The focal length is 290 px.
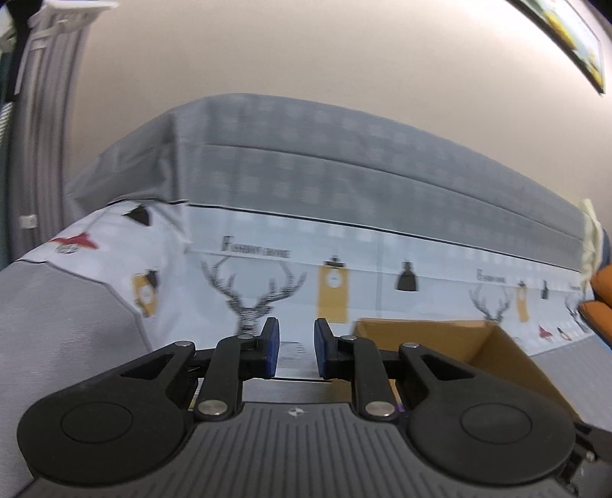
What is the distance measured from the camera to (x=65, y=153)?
602 millimetres

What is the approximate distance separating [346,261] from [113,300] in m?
0.428

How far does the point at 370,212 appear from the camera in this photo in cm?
58.6

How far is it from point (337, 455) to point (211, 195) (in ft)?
1.782

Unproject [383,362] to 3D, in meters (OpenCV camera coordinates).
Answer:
(0.030, 0.038, 0.093)

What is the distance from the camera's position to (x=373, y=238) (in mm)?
587

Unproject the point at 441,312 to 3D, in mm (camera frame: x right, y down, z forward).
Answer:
(328, 128, 588)

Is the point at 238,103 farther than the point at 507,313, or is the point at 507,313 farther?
the point at 507,313

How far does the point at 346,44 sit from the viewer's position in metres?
0.609

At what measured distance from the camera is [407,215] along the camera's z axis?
0.601 metres

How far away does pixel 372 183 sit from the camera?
22.85 inches

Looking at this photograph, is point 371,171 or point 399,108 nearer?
point 371,171

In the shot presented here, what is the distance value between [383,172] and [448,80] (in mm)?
455

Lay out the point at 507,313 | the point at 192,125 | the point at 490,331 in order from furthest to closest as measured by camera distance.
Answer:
the point at 507,313 > the point at 192,125 > the point at 490,331

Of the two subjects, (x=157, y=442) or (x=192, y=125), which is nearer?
(x=157, y=442)

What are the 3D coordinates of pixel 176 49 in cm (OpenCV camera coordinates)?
(-33.4, -55.9, 56.7)

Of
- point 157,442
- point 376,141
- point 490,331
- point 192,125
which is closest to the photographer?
point 157,442

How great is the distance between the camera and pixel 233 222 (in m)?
0.536

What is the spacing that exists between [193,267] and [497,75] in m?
1.105

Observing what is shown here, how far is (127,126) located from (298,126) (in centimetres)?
49.1

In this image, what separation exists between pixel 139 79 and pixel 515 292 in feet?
4.062

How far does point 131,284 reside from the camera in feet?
1.046

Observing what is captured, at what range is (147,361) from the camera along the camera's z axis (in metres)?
0.076
